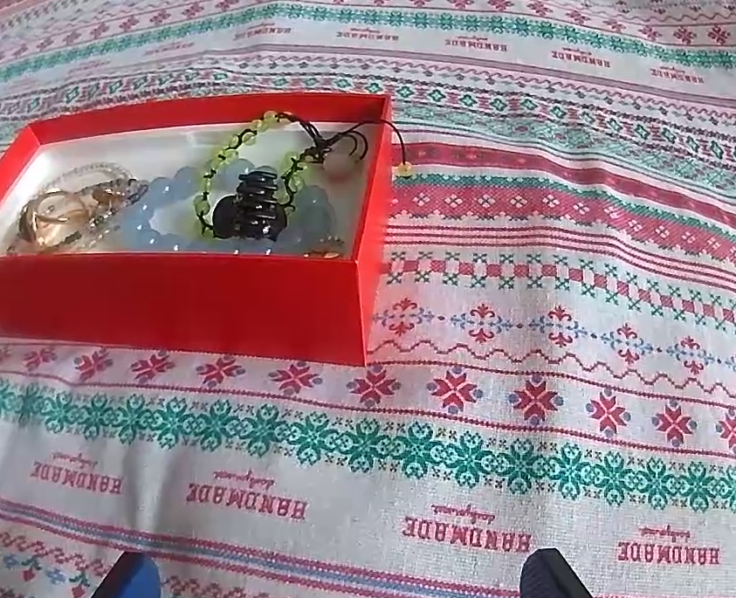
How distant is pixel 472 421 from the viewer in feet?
0.576

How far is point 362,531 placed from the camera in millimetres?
154

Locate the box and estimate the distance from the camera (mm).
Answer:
[174,300], 176 mm

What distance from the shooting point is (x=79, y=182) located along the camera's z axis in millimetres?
221

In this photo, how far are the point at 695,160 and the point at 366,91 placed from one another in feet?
0.643

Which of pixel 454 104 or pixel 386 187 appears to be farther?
pixel 454 104

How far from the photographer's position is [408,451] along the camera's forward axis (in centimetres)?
16.9

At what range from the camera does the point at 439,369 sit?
18.8 cm

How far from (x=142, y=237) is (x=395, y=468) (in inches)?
4.80

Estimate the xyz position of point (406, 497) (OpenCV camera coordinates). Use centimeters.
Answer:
(1.2, 6.1, 16.0)

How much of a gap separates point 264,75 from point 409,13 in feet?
0.395

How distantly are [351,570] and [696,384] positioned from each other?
14.8 centimetres

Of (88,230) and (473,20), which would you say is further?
(473,20)

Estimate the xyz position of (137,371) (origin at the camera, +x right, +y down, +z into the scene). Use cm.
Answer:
(-8.9, 2.6, 19.5)

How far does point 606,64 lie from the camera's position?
0.321 meters

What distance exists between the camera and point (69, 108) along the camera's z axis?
0.301m

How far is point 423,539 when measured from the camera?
15.2 centimetres

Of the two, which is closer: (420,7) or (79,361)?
(79,361)
